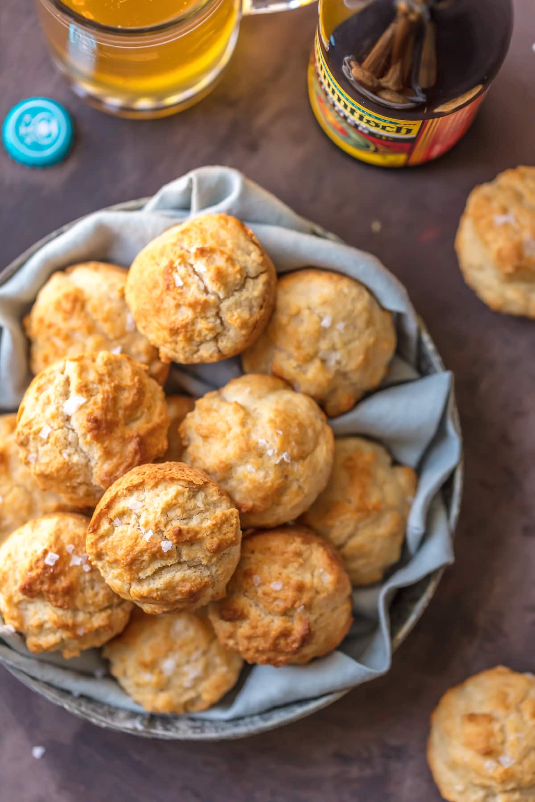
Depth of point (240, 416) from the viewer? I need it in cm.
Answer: 43.6 centimeters
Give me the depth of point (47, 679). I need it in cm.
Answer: 46.0 centimeters
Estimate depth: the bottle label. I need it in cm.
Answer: 46.7 centimeters
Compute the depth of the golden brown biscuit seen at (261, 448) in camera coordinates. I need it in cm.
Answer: 43.3 centimeters
